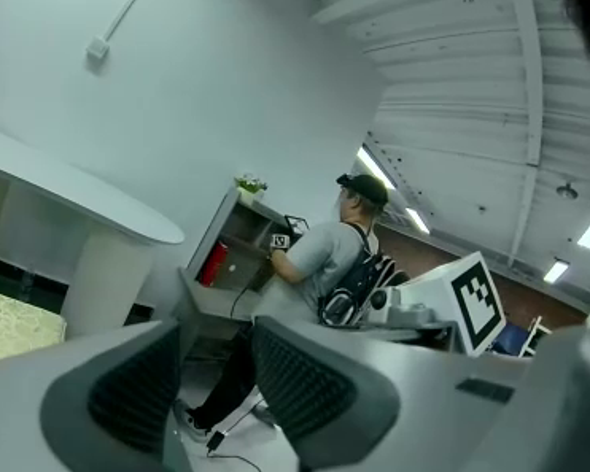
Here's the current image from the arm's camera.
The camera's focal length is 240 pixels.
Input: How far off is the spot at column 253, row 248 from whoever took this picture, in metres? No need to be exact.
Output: 1.55 m.
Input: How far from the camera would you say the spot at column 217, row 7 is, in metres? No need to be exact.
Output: 0.95 m.
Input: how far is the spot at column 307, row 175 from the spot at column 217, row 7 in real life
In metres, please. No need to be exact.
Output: 1.28 m.
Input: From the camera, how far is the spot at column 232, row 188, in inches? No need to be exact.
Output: 56 in.
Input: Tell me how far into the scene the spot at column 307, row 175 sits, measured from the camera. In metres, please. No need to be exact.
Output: 1.79 m.
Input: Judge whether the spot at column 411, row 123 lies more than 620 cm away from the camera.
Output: No.
